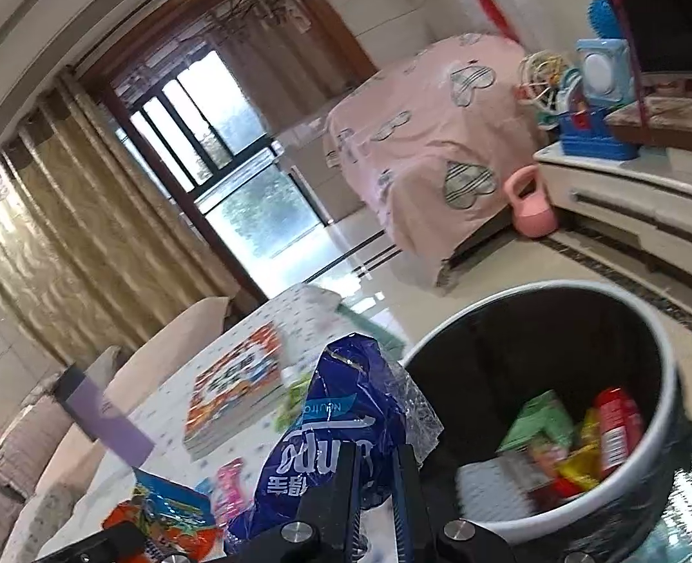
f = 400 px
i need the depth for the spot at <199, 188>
Roughly 3636 mm

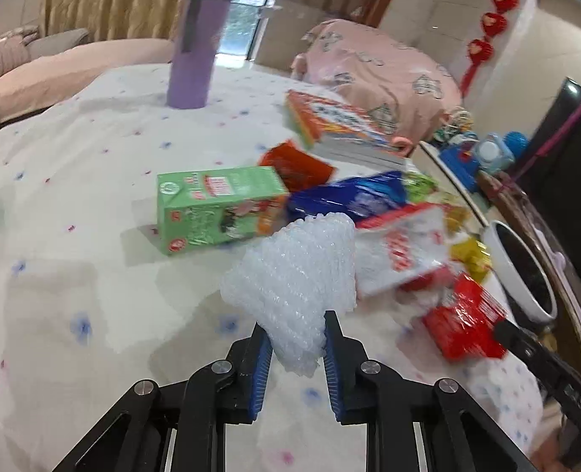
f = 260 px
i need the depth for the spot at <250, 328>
Roughly 146 mm

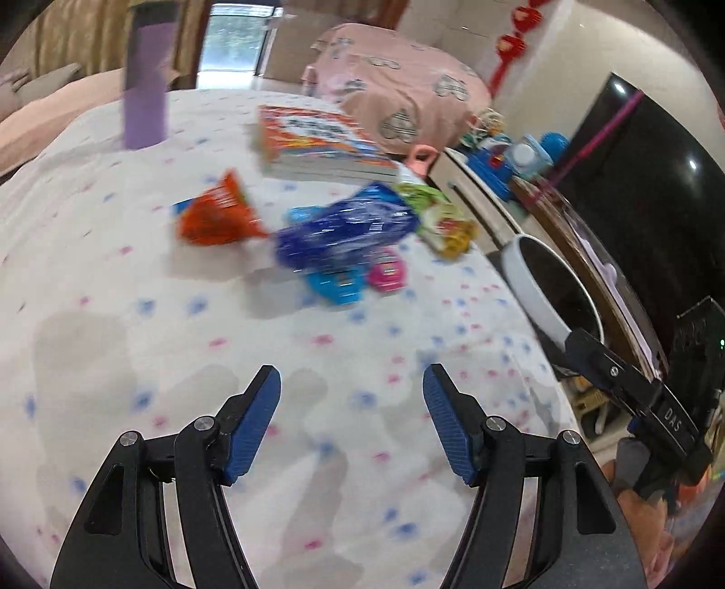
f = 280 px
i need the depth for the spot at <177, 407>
Roughly 120 mm

